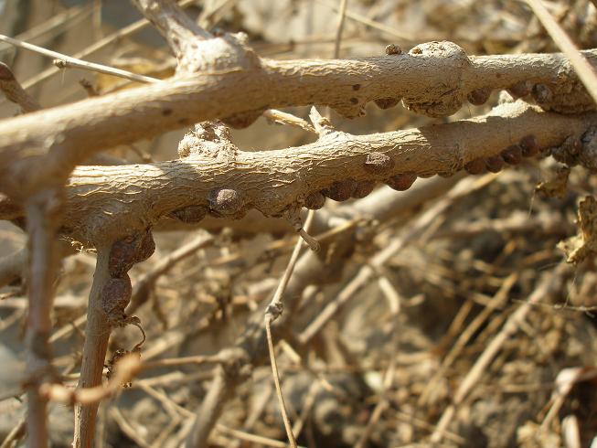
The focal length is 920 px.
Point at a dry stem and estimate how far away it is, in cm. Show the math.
Pixel: (294, 170)
Endpoints: (66, 211), (591, 120)
Apparent span = √((591 - 66)² + (211 - 120)²) = 533 px
Physical span ≈ 8.0 cm
Depth = focal length · physical span / apparent span = 920 · 8.0 / 533 = 13.8 cm
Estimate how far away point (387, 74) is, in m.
0.135
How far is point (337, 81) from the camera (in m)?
0.130
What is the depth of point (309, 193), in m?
0.142
